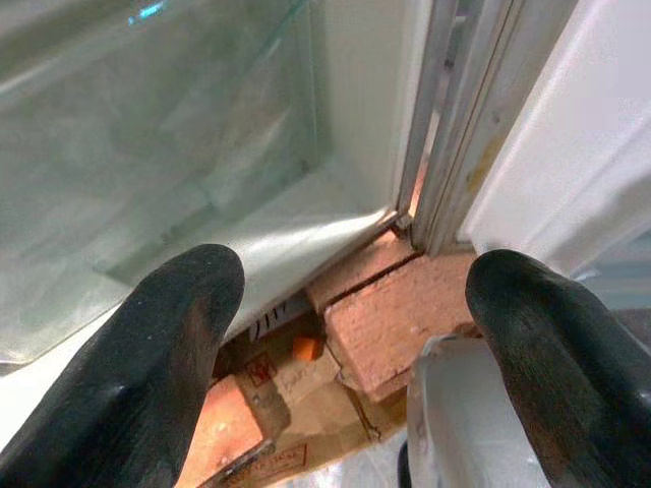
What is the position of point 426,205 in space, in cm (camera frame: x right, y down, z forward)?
(8.7, -3.3, 36.6)

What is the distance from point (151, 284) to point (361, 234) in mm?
332

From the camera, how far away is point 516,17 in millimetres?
182

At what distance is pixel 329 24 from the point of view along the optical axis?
0.295 meters

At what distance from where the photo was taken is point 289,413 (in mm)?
560

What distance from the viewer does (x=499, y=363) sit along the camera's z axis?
9.3cm

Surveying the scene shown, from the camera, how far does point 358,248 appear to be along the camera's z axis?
436 mm

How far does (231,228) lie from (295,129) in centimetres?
11.3

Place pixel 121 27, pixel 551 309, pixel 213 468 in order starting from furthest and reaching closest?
pixel 213 468
pixel 121 27
pixel 551 309

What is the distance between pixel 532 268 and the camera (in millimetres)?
83

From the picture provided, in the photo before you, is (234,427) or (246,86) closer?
(246,86)

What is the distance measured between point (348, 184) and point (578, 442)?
361mm

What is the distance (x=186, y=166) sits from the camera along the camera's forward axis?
0.322 meters

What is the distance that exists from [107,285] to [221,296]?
0.333m

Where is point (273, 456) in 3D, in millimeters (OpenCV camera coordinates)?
(-68, 263, 506)

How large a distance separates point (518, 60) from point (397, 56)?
79mm

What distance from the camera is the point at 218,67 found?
0.267 metres

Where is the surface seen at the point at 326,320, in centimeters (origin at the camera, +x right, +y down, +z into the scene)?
(-0.3, 8.4, 44.7)

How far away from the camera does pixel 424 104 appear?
10.90 inches

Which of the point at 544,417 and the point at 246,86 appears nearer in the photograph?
the point at 544,417

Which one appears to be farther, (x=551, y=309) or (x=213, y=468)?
(x=213, y=468)

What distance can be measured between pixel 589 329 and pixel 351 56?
27.9 cm

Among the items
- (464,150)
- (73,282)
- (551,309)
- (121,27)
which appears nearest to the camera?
(551,309)
